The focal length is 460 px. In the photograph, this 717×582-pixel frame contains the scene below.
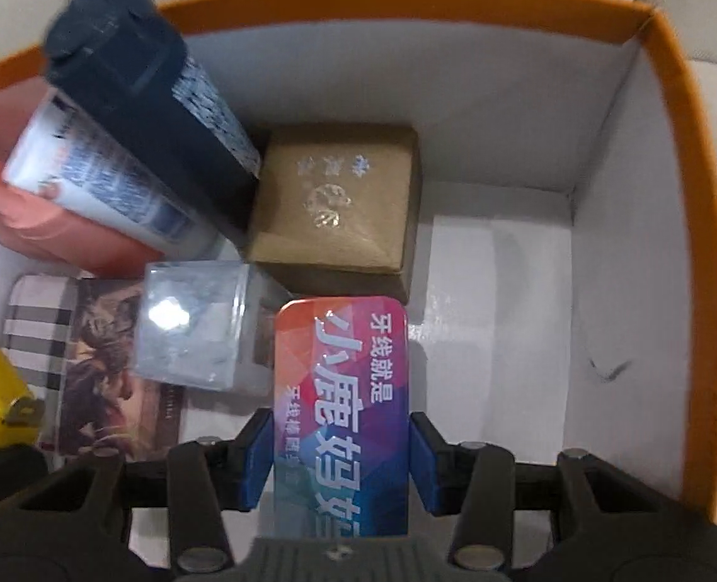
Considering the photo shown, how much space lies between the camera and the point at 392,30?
0.453 ft

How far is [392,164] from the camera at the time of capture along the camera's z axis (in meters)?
0.18

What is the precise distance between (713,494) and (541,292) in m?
0.15

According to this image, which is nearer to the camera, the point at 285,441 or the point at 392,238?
the point at 285,441

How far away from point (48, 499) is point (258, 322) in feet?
0.37

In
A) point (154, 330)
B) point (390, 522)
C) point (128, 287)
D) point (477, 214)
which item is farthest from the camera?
point (477, 214)

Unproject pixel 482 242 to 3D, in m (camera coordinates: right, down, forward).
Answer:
(0.059, -0.024, 0.221)

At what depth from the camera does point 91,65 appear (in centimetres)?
9.2

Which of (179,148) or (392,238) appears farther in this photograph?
(392,238)

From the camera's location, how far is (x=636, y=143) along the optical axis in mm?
129

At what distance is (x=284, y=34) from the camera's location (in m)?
0.14

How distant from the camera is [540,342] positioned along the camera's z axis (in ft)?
0.67

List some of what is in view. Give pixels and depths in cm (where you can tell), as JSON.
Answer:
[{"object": "white tube", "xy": [111, 182], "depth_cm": 14.9}, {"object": "brown gift box", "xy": [338, 195], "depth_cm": 18.4}, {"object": "picture card", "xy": [99, 372], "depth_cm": 18.3}, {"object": "colourful flat floss box", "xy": [341, 391], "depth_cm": 12.9}, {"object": "clear plastic case", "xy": [193, 327]}]

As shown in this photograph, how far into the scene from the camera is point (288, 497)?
0.405 ft

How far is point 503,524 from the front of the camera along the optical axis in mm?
64

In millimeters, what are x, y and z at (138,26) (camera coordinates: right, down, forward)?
(-56, -69, 98)

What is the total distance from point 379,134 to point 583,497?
0.523 ft

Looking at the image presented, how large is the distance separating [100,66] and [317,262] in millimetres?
104
